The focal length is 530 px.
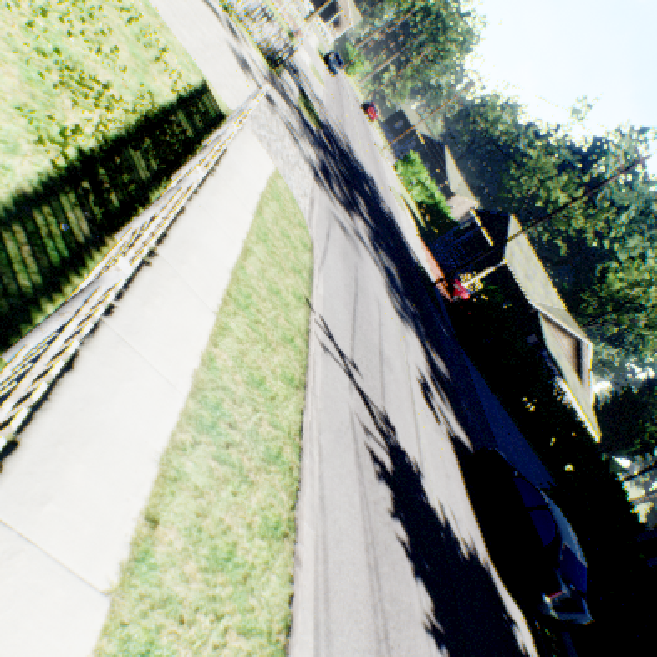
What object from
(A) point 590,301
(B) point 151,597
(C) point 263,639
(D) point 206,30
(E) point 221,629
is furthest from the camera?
(A) point 590,301

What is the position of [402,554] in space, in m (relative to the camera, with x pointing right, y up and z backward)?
(1.13, -3.54, -8.36)

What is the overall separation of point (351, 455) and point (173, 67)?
8.83 meters

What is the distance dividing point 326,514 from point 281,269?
4.85 m

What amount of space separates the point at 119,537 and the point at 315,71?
4141cm

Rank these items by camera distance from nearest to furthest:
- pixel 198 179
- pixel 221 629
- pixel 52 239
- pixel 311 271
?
pixel 221 629 < pixel 52 239 < pixel 198 179 < pixel 311 271

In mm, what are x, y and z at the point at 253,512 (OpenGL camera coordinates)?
(-787, -1902, -5421)

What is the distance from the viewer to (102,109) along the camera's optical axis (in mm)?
7459

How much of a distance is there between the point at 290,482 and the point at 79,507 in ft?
10.0

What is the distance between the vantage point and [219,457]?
5.42 metres

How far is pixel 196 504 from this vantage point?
4749 millimetres

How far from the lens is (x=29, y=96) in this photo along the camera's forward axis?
6.05 meters

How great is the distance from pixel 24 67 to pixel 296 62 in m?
29.5

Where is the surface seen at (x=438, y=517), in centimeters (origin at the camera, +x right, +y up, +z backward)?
(219, -382, -1086)

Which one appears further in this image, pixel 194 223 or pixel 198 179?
pixel 194 223

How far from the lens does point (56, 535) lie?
3.41 meters

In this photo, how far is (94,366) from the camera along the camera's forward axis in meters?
4.54

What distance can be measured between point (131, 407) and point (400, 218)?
34.5 m

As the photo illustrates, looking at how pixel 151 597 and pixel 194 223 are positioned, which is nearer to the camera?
pixel 151 597

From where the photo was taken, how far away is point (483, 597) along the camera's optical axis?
35.0ft

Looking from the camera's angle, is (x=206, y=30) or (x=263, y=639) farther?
(x=206, y=30)

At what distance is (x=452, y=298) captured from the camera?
38.0m

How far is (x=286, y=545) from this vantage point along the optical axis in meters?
5.62
